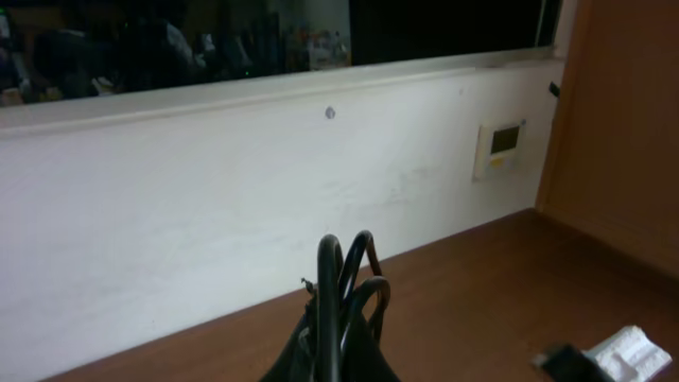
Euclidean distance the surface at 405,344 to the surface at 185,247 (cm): 37.9
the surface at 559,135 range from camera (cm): 82.0
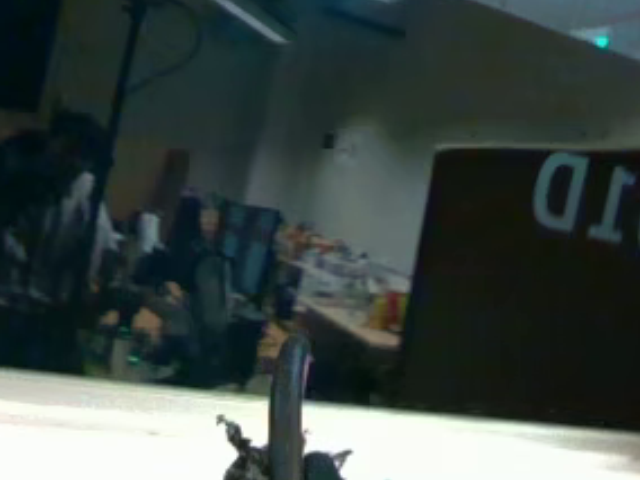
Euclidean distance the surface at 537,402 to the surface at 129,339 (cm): 46.7
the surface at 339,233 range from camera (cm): 73.6
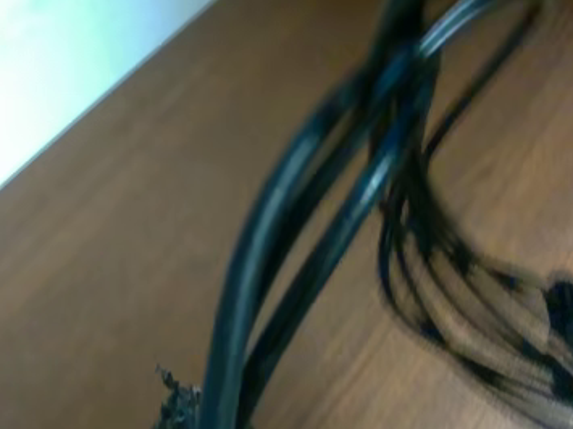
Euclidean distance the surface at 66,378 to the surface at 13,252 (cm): 15.6
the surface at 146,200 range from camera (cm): 48.3
